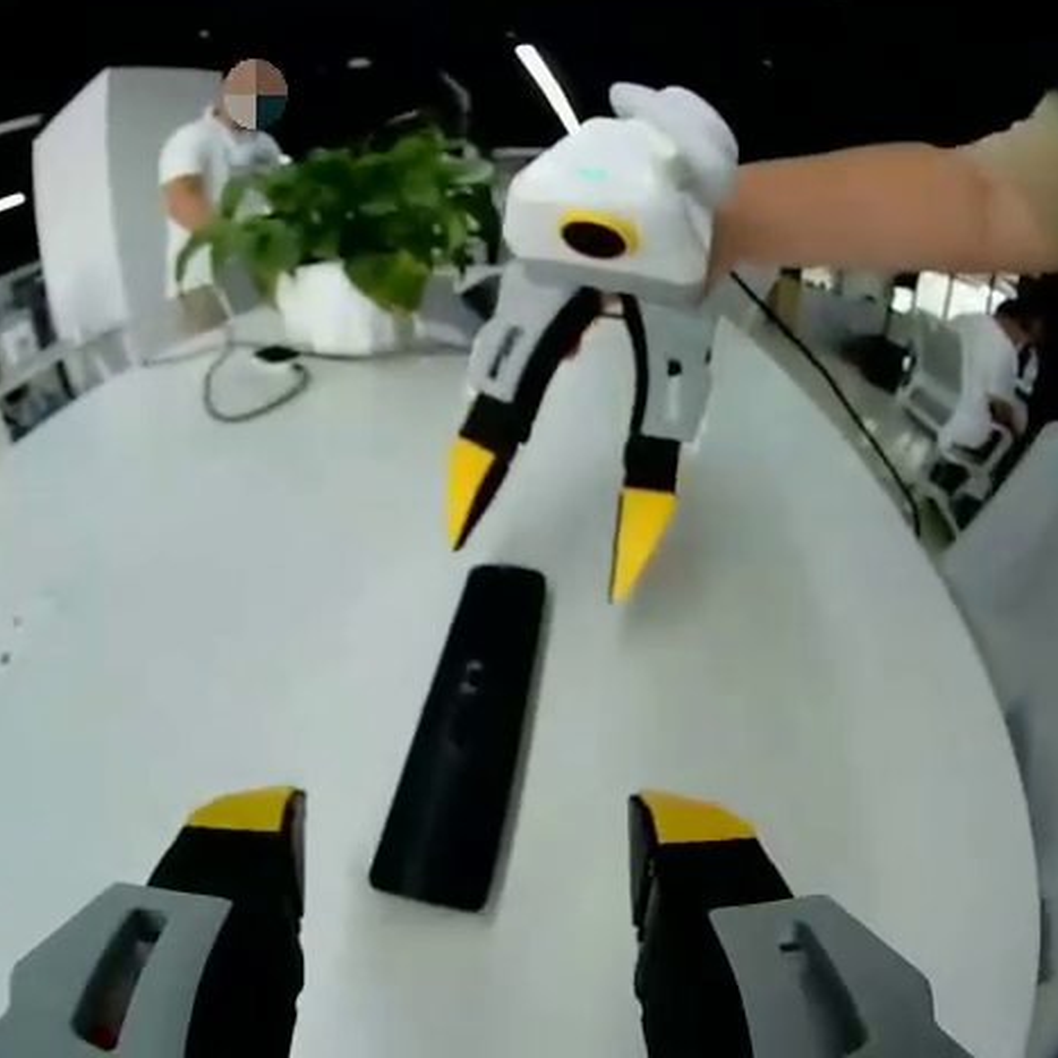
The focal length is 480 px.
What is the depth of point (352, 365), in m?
0.531
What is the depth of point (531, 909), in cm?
12.3
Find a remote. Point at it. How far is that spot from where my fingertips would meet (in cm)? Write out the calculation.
Where the fingertips would meet: pixel (464, 742), depth ≈ 12.4 cm
Remote: pixel (463, 730), depth ≈ 16.6 cm
Forward = object depth - fingertip depth = 16.6 - 12.4 = 4.2 cm
Right of the fingertips ≈ -0.1 cm
Down from the fingertips ≈ 1.2 cm
Straight-line distance = sqrt(forward^2 + right^2 + down^2) = sqrt(4.2^2 + (-0.1)^2 + 1.2^2) = 4.4 cm
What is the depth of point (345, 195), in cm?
38.9
